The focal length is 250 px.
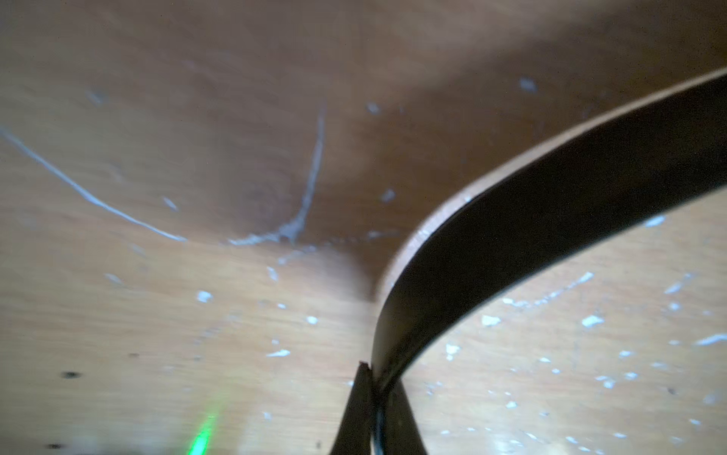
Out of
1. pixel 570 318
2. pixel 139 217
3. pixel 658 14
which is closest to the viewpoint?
pixel 658 14

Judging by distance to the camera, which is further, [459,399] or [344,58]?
[459,399]

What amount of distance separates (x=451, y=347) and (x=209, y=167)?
0.436 ft

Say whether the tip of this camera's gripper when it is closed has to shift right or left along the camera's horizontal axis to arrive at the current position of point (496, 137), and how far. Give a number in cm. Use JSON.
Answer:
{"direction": "right", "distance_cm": 3.9}

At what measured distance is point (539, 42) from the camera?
0.064 m

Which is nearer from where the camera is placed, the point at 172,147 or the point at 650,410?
the point at 172,147

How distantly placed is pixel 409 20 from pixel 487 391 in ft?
0.620

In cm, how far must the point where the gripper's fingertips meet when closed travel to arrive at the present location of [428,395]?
9.2

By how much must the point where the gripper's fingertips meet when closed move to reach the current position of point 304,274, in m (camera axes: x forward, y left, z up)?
(0.009, 0.026, 0.032)

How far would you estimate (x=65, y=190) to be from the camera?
8.2 centimetres

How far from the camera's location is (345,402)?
0.526 feet

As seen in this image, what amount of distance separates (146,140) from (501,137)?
10.6 centimetres

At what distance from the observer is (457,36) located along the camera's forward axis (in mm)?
63

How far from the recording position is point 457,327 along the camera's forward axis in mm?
124

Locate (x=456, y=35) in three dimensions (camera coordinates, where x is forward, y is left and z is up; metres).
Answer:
(0.063, -0.022, 0.045)

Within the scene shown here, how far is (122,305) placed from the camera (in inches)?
4.36

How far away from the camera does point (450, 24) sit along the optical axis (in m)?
0.062

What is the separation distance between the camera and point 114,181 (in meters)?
0.081

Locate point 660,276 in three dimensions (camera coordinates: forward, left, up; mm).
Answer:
(110, -129, -20)

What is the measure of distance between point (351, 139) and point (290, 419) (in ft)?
0.616

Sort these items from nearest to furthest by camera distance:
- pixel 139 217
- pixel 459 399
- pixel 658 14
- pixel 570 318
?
pixel 658 14 < pixel 139 217 < pixel 570 318 < pixel 459 399

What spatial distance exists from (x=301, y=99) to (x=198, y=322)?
0.352ft

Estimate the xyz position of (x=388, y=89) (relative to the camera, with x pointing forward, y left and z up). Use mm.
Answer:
(69, -6, 35)

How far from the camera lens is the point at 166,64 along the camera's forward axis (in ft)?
0.213

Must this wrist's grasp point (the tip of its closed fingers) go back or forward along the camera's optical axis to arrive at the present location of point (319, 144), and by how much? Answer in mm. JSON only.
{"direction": "back", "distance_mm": 19}

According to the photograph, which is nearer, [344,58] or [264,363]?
[344,58]

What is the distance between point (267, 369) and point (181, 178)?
0.354 feet
